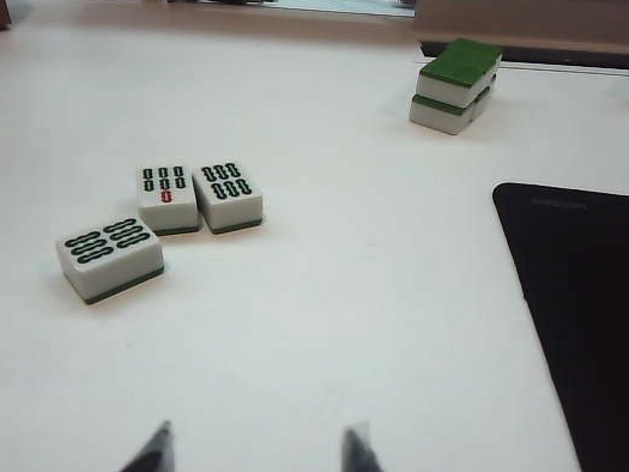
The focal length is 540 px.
- Please determine whether pixel 247,165 is closer to the camera than pixel 100,440. Write 1 for yes and 0 for no.
- 0
- Estimate depth: pixel 387,437. (Unit: m)
- About 0.225 meters.
- what is distance between pixel 515,296 and pixel 78,46
(Unit: m)
- About 0.474 meters.
- What's the as-the-crow-flies distance from pixel 86,465 to pixel 387,437 (m)?
- About 0.118 meters.
- Of pixel 358,260 and pixel 86,465, is the latter farther from the camera? Write 1 for yes and 0 for no.
- 0
- In three-dimensional space, how far apart are pixel 358,260 and pixel 100,440 (m)?
- About 0.161 meters.
